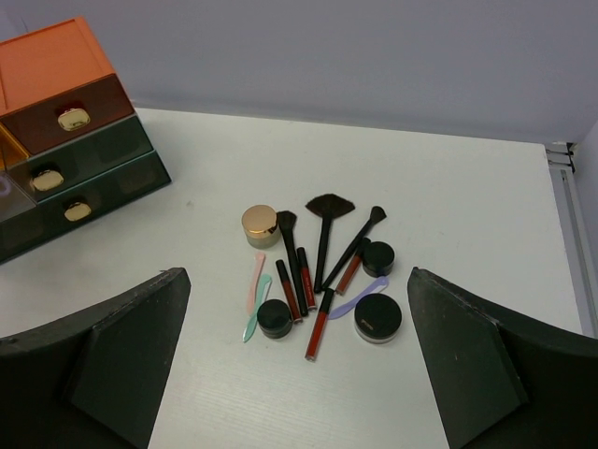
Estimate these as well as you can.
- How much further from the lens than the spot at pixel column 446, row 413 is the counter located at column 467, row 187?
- 52.3 cm
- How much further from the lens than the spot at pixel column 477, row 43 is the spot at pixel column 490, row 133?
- 12.8 cm
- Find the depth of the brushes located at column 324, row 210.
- 62.5 cm
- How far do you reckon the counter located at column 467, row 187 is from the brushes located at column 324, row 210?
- 25.2 cm
